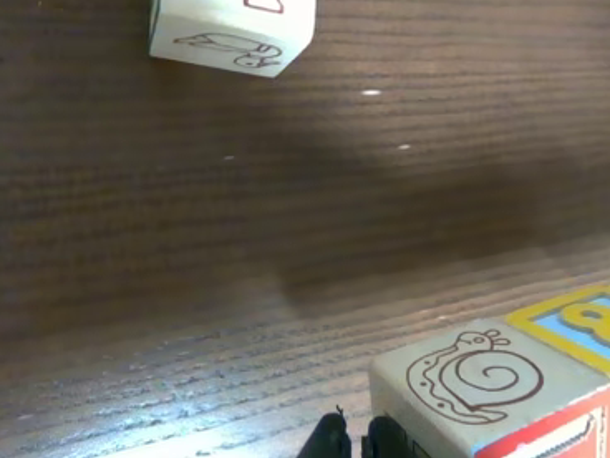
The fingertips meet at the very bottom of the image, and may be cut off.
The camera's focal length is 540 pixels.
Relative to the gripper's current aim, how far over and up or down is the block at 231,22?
25 millimetres to the left; 67 millimetres up
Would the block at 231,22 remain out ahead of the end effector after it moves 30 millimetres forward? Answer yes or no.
Yes
